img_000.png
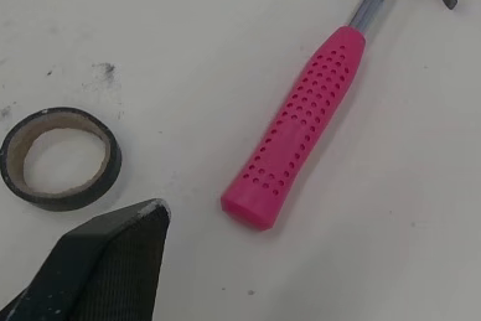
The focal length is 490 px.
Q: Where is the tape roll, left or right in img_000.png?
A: left
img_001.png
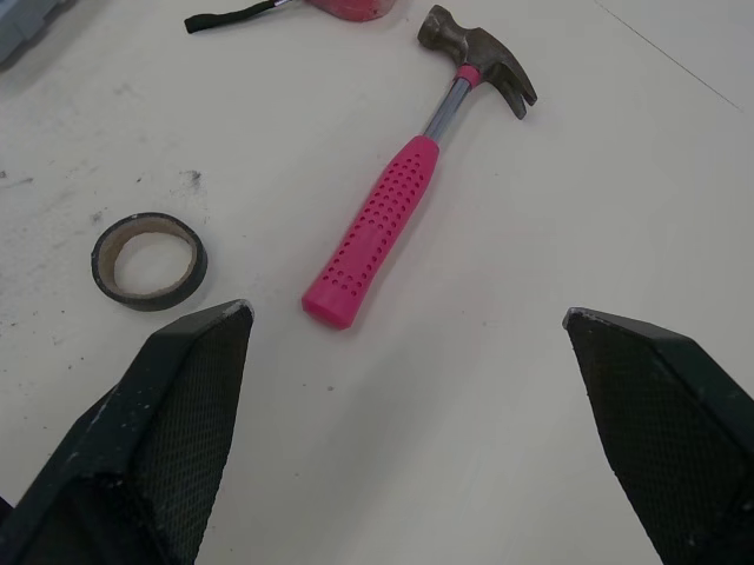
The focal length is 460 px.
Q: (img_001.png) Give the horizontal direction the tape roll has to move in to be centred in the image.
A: right
